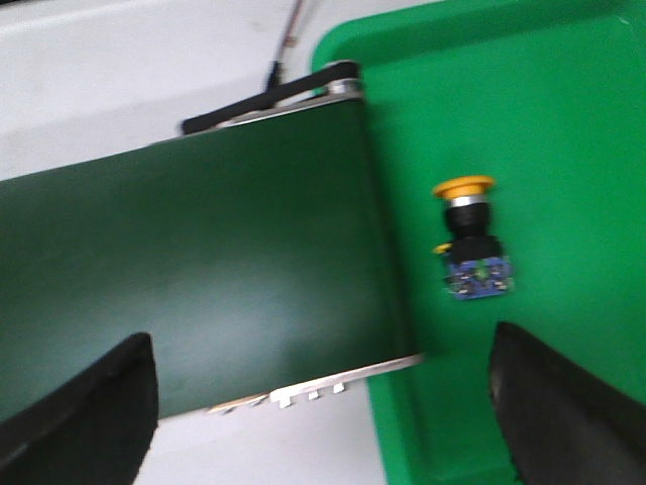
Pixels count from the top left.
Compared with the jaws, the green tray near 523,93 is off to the right.
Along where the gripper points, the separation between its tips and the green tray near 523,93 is 27.8 cm.
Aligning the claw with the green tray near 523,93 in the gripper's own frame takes 14.2 cm to the right and 3.7 cm up.
